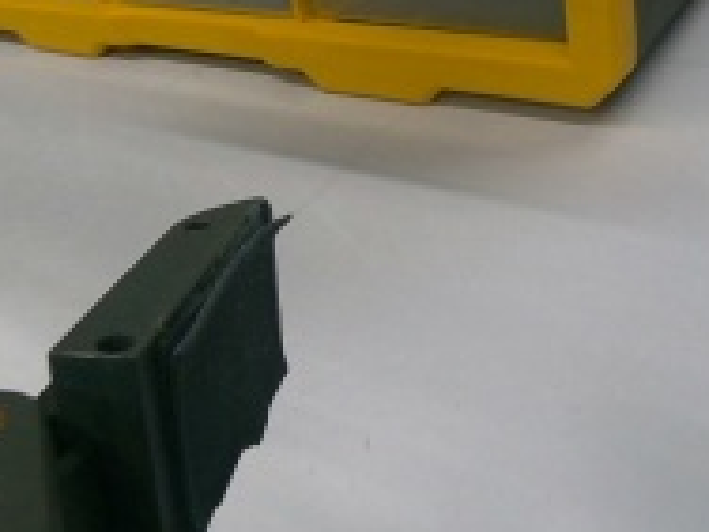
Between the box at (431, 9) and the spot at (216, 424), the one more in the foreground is the spot at (216, 424).
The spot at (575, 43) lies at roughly twenty-five centimetres from the camera.
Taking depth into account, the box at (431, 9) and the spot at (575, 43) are six centimetres apart.
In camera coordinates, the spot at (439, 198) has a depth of twenty-six centimetres.
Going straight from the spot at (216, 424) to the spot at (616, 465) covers eleven centimetres.
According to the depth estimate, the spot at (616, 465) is seventeen centimetres from the camera.
